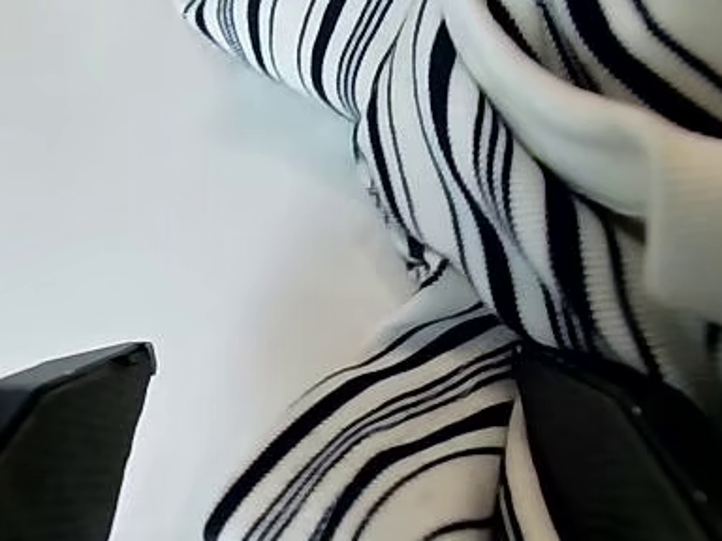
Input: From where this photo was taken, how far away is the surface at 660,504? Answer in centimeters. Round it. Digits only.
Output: 6
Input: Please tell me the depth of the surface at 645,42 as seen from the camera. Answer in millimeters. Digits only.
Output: 77
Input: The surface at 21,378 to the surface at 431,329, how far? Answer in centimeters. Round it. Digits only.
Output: 7
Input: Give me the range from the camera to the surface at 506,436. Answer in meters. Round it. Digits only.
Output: 0.09
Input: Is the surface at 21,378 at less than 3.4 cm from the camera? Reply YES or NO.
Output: NO.
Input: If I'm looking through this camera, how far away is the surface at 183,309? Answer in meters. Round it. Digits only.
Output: 0.14
